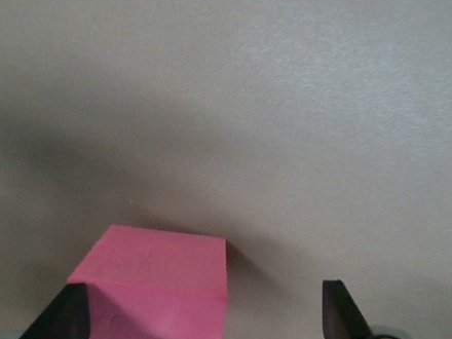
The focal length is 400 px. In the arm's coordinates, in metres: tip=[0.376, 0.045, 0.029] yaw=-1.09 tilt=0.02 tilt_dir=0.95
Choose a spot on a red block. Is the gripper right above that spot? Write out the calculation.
Red block: at (153, 315)
Going straight down, the gripper lands at: (206, 287)
Gap right in the image ≈ -0.017 m
Gap up in the image ≈ -0.001 m
Image right, in the arm's axes = (cos(yaw), sin(yaw)) = (cos(-1.09), sin(-1.09)) = (0.462, -0.887)
Image up, in the arm's axes = (-sin(yaw), cos(yaw)) = (0.887, 0.462)
Move = gap right × image right + gap up × image up = -0.017 × (0.462, -0.887) + (-0.001) × (0.887, 0.462) = (-0.009, 0.015) m
Target = tip + move = (0.376, 0.045) + (-0.009, 0.015) = (0.367, 0.060) m
Length of the move = √((-0.009)² + 0.015²) = 0.017 m
Lined up (within 0.02 m)? 0.017 < 0.02, so yes
